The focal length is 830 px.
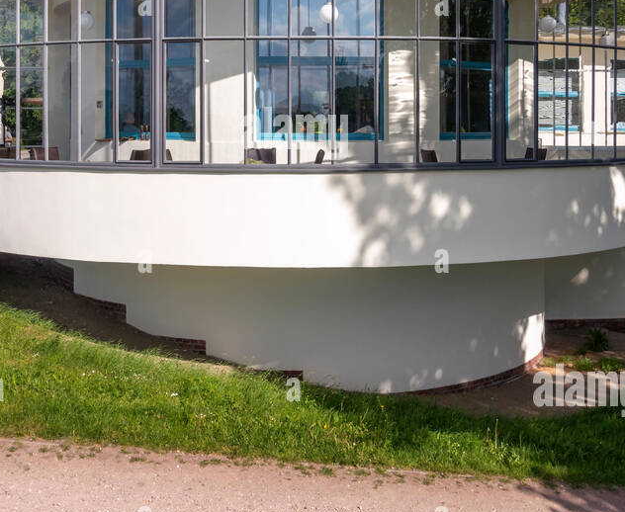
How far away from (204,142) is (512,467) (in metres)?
5.40

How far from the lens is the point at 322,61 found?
35.5 feet

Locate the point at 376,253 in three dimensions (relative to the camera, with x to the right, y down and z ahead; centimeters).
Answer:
(71, -4, 929)

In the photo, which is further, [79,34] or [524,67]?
[524,67]

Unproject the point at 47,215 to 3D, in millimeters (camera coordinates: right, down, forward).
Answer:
(-3121, -477, 9737)

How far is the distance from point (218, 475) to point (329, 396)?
269 centimetres

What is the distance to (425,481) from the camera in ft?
25.8

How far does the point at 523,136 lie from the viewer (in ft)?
43.9

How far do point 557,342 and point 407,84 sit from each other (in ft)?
17.9

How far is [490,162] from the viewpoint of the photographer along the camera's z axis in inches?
375

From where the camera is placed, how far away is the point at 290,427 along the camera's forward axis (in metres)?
8.67

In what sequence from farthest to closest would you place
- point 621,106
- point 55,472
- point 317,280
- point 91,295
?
point 621,106
point 91,295
point 317,280
point 55,472

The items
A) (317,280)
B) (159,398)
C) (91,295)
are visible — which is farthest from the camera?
(91,295)

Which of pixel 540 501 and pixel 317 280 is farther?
pixel 317 280

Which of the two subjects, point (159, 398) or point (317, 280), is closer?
point (159, 398)

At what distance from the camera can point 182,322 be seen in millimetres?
11643

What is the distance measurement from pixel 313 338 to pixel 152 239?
2845mm

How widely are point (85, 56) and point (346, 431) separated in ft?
23.7

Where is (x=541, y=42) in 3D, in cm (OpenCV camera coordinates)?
(272, -255, 976)

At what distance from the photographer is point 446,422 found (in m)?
9.46

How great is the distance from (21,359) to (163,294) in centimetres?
244

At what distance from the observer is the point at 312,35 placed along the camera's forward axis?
10.9 metres

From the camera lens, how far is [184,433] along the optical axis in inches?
328
